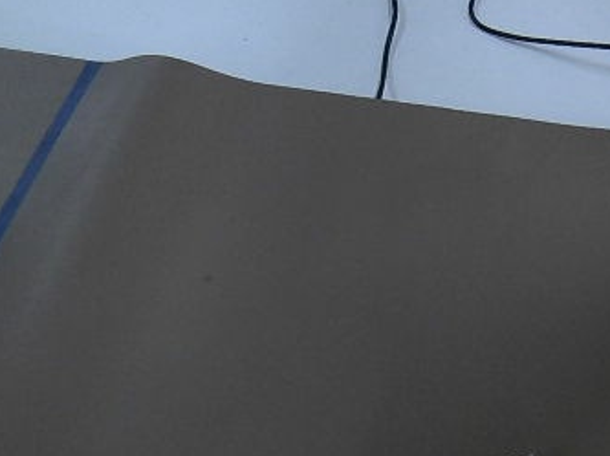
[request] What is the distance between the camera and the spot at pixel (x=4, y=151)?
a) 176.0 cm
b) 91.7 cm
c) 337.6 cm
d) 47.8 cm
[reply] d)
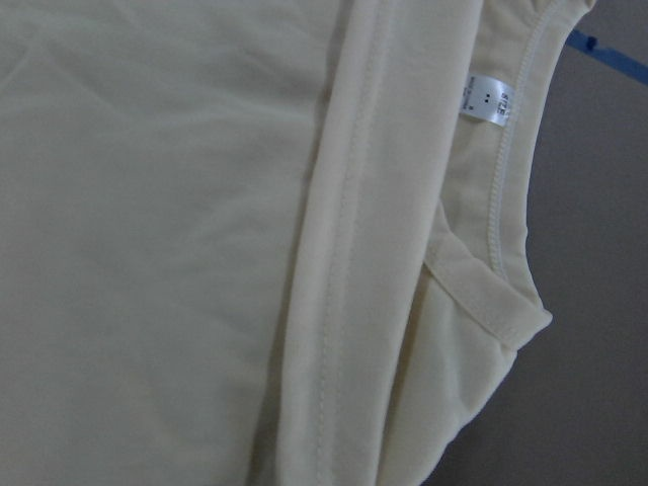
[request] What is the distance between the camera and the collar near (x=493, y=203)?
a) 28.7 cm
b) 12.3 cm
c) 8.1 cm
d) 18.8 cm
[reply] d)
